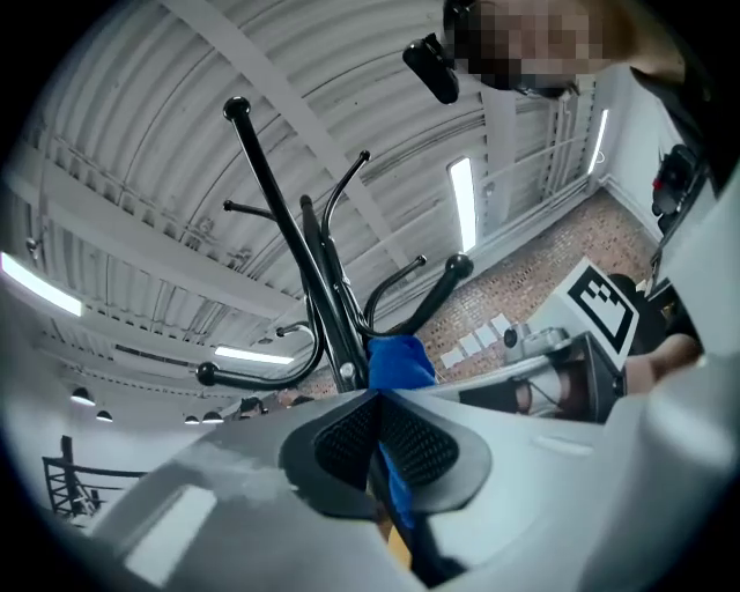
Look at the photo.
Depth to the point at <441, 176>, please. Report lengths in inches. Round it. Somewhere near 64 in.
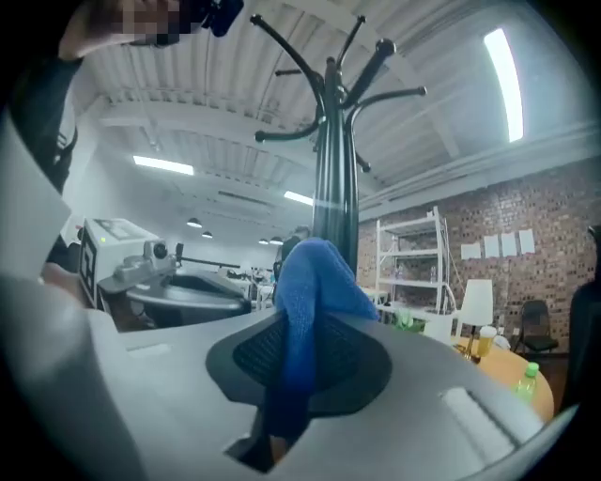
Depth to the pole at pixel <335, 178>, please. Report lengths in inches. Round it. Somewhere near 6 in.
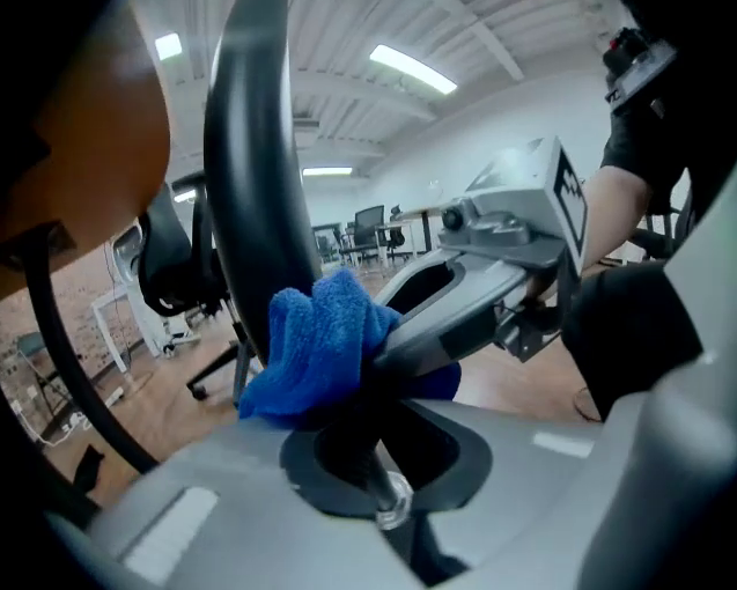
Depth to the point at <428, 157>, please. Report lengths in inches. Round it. Somewhere near 117 in.
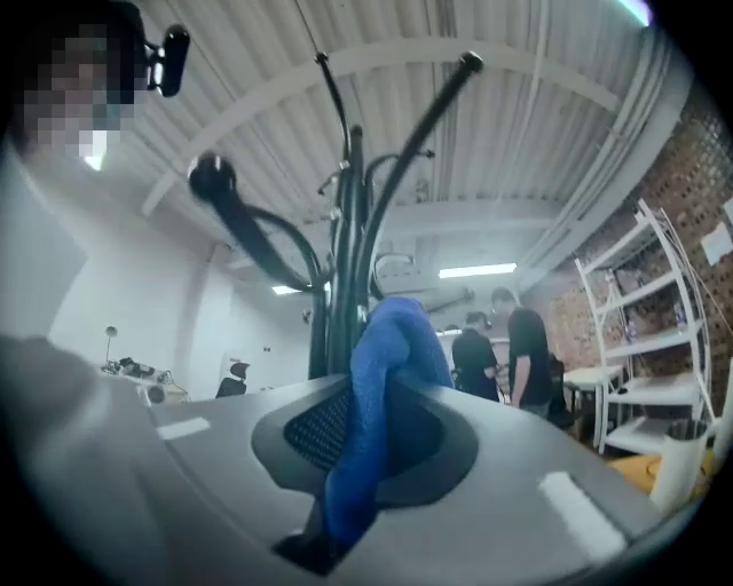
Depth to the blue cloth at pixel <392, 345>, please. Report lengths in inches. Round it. Somewhere near 4 in.
